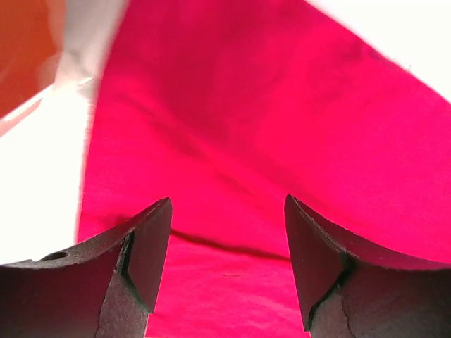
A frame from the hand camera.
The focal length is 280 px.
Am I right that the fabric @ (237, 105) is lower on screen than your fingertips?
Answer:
Nope.
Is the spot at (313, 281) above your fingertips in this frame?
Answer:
Nope.
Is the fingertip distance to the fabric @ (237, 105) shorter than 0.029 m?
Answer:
Nope.
